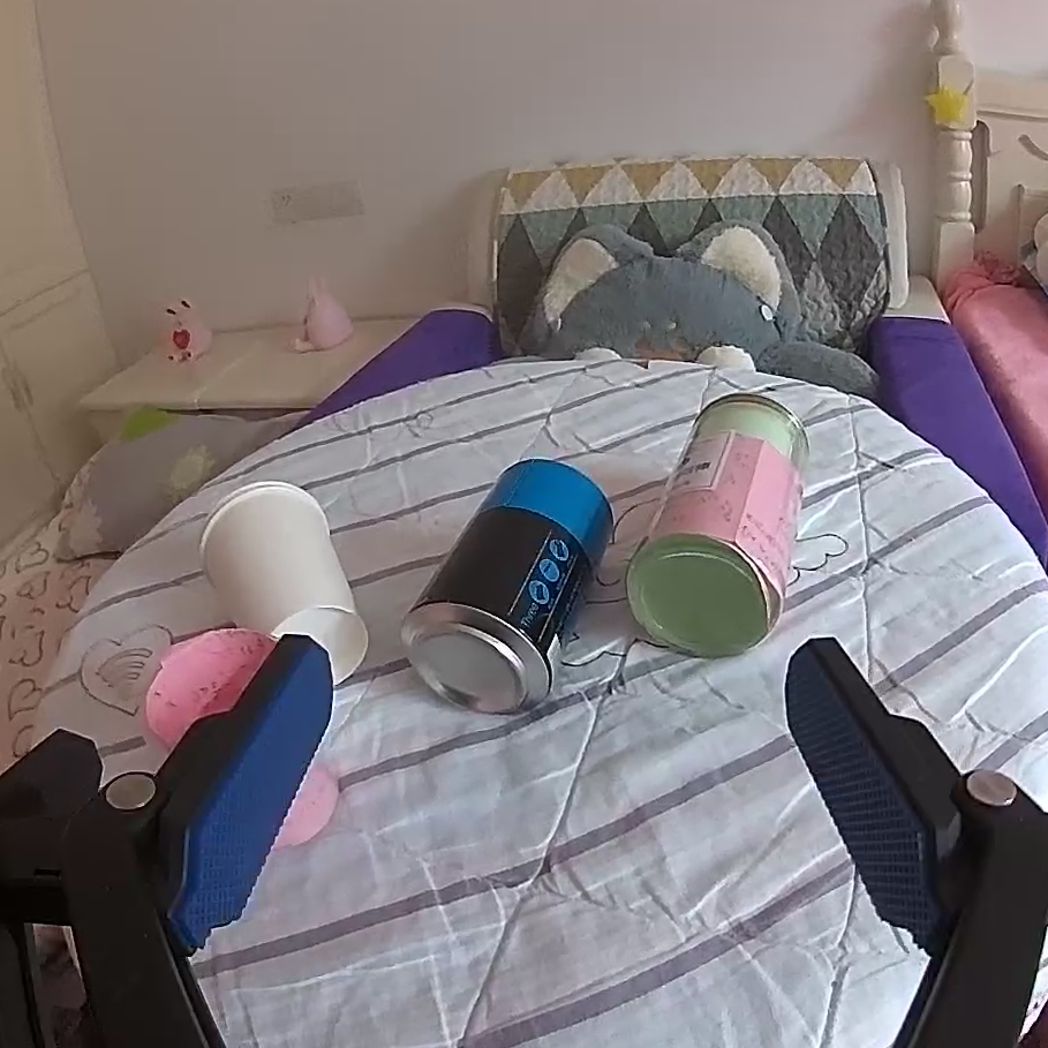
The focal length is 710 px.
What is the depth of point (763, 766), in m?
0.245
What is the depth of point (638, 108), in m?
1.201
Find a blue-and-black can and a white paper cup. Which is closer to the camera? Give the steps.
Blue-and-black can: pixel (482, 632), depth ~ 26.6 cm
White paper cup: pixel (270, 559), depth ~ 31.1 cm
Comparison: 26.6 < 31.1
Answer: blue-and-black can
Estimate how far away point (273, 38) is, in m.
1.310
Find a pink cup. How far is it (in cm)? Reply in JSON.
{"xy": [200, 679], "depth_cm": 24.8}
